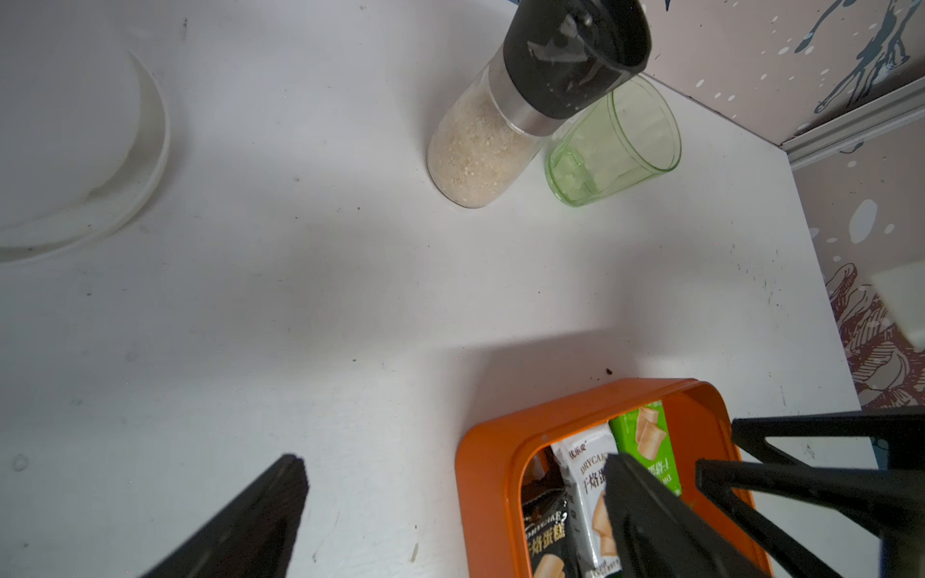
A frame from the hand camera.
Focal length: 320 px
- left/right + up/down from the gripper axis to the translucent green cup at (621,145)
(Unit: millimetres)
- right by 109 millimetres, up by 67 millimetres
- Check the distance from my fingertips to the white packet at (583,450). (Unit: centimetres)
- 13.1 centimetres
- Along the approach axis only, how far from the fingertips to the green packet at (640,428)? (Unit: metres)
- 0.094 metres
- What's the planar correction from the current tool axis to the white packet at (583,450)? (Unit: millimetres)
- right by 75 millimetres, down by 83 millimetres
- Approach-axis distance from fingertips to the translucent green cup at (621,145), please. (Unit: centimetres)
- 16.9 centimetres
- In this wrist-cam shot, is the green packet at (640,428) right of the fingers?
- yes
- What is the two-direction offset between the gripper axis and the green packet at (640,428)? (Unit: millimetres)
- right by 127 millimetres, down by 96 millimetres
